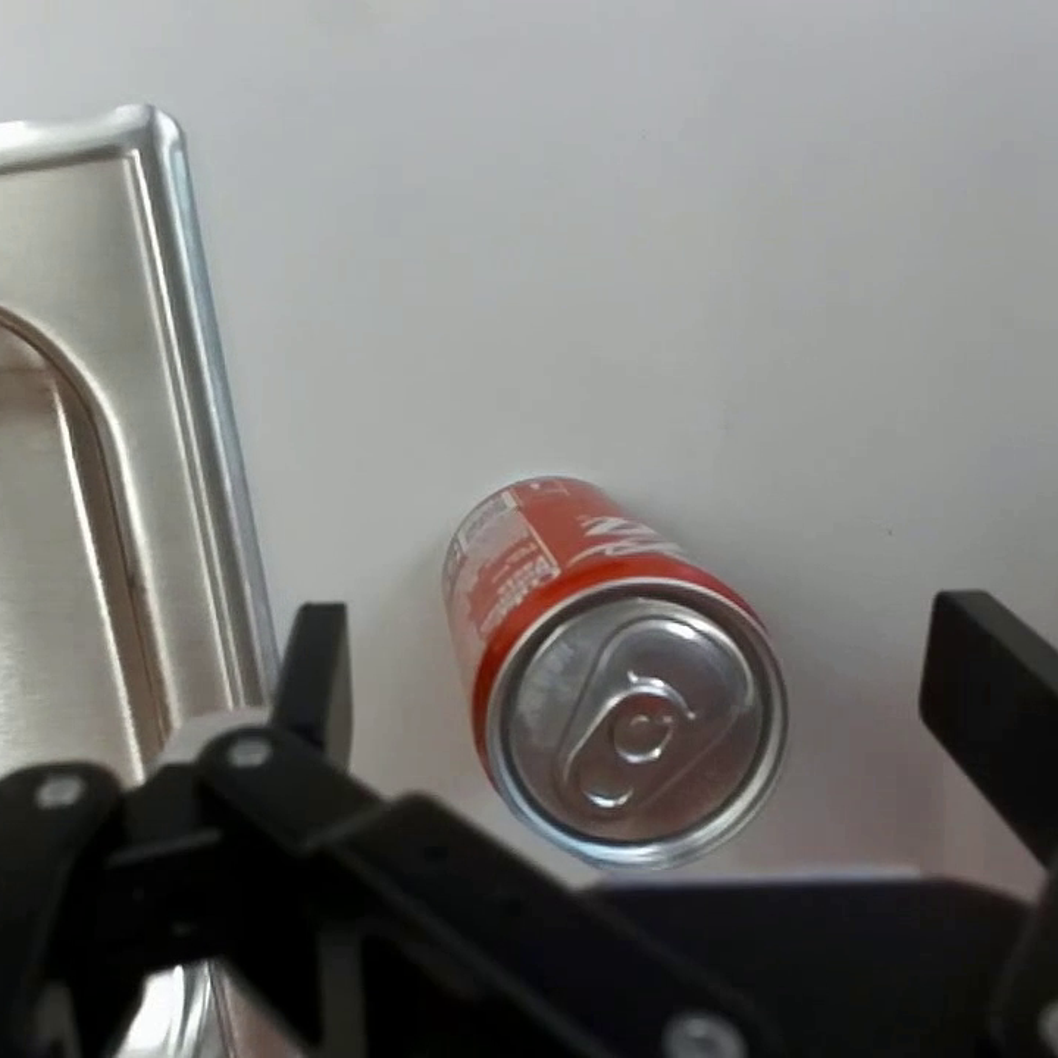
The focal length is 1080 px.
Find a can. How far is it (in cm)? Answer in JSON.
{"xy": [612, 648], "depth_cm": 19.2}
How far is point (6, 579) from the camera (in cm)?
28.9
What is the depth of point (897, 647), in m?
0.30
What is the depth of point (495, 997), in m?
0.08
